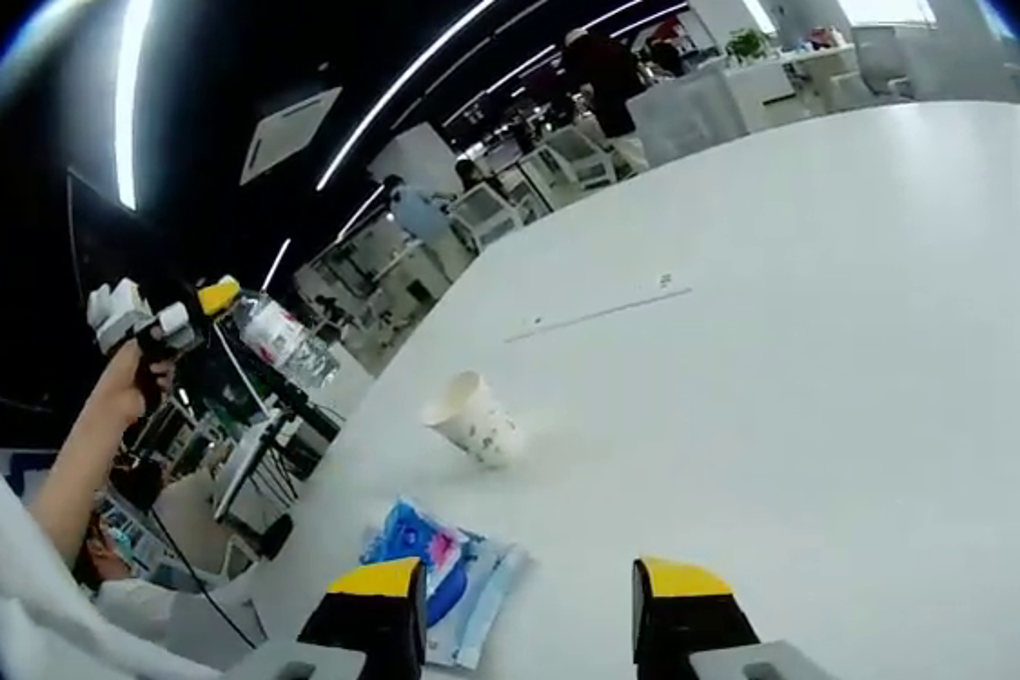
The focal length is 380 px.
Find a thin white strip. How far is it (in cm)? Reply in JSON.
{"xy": [601, 307], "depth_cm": 46.9}
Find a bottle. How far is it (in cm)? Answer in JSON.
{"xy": [276, 336], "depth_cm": 35.1}
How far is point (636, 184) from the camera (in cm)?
78.3
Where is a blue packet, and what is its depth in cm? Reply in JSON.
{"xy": [440, 577], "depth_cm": 28.3}
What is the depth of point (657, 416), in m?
0.292
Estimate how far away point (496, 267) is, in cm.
93.8
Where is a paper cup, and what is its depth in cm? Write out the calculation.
Position in the image: (478, 416)
Opposite edges: (443, 391), (517, 455)
Size in pixels = √((517 − 443)² + (455 − 391)²) = 98 px
True size ≈ 9.4 cm
Depth = focal length × true size / size in pixels = 380 × 9.4 / 98 = 36.4 cm
